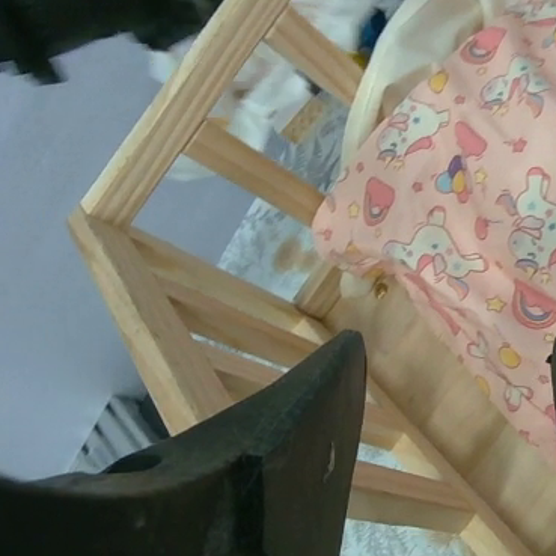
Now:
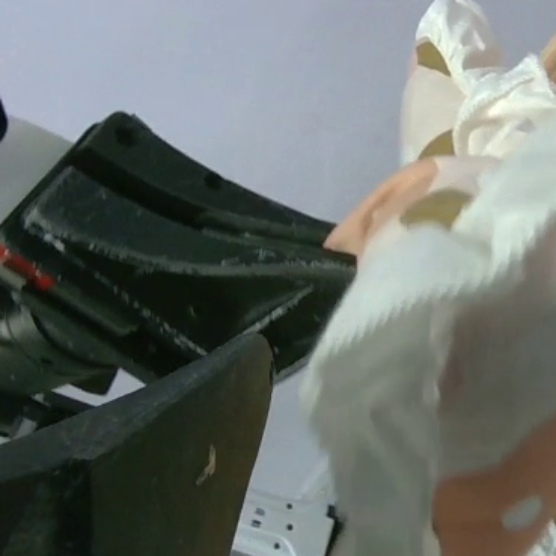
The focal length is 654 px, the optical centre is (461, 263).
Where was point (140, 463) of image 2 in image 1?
on the gripper
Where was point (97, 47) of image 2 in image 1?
out of view
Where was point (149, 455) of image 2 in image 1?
on the gripper
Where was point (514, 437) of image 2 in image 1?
out of view
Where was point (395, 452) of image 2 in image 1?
moved
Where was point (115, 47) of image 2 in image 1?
out of view
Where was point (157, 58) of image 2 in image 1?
out of view
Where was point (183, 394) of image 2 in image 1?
on the gripper
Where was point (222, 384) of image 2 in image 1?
on the gripper
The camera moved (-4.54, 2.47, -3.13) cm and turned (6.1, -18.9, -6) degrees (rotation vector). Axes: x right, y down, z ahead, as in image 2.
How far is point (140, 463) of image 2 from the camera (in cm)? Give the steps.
Match in image 1: it moves with the camera, so can't triangulate
Depth ≈ 8.8 cm
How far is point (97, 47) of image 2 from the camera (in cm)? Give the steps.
Match in image 1: out of view, so can't triangulate
Depth ≈ 68.4 cm
